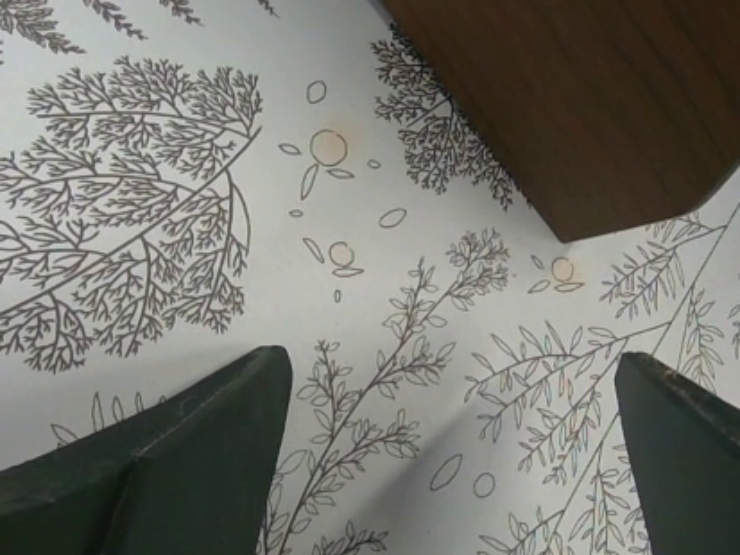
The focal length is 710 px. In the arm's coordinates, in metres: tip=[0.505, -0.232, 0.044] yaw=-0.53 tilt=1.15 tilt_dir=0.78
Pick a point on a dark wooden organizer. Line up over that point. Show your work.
Dark wooden organizer: at (624, 6)
Going straight down, the gripper lands at: (405, 371)
Error right in the image ≈ 0.015 m
Error up in the image ≈ 0.067 m
Image right, in the arm's axes = (cos(yaw), sin(yaw)) = (cos(-0.53), sin(-0.53)) = (0.863, -0.506)
Image up, in the arm's axes = (-sin(yaw), cos(yaw)) = (0.506, 0.863)
Move = error right × image right + error up × image up = 0.015 × (0.863, -0.506) + 0.067 × (0.506, 0.863) = (0.047, 0.050) m
Target = tip + move = (0.505, -0.232) + (0.047, 0.050) = (0.552, -0.182) m
Length of the move = √(0.047² + 0.050²) = 0.069 m
Lined up already (within 0.02 m)? 0.069 ≥ 0.02, so no
